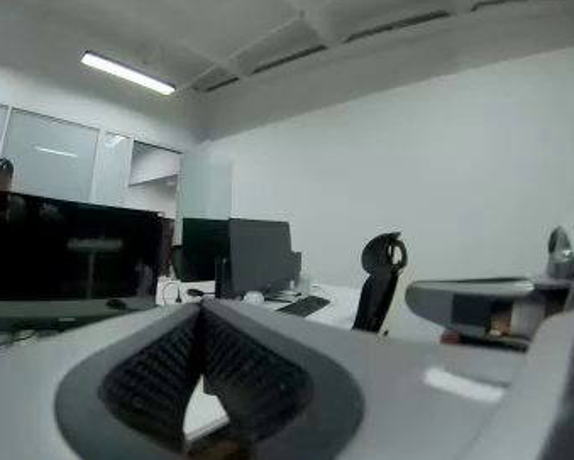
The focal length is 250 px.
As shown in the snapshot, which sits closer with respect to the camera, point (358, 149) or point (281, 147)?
point (358, 149)

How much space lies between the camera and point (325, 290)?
1.87 m

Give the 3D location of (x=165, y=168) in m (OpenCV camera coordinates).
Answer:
(-1.868, -0.949, 3.582)

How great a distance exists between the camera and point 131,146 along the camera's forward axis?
2861mm

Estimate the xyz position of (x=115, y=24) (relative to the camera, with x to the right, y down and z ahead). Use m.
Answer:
(-1.901, -2.515, 1.966)

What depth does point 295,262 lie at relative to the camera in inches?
72.45

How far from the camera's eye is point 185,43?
7.843 ft

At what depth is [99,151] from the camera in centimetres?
247.3

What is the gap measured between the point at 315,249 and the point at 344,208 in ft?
1.68

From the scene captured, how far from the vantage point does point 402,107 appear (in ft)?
7.91

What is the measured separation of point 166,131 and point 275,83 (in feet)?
5.77

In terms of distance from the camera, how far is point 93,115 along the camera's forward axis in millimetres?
2334

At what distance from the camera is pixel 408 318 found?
6.682 feet

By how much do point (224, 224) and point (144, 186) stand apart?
2.72 m

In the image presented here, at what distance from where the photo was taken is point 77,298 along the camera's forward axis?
0.57 meters

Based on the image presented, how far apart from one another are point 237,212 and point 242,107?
62.50 inches

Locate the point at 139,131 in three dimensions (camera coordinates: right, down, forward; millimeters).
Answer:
(-1987, -1366, 2932)

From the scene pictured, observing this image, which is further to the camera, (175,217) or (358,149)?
(175,217)

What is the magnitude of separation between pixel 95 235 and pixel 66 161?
8.588 feet

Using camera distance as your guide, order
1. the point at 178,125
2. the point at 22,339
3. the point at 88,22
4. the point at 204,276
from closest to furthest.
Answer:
the point at 22,339
the point at 204,276
the point at 88,22
the point at 178,125

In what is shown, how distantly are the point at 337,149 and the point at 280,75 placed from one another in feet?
4.73

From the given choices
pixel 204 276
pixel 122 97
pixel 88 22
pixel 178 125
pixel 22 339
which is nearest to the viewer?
pixel 22 339

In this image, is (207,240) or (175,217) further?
(175,217)
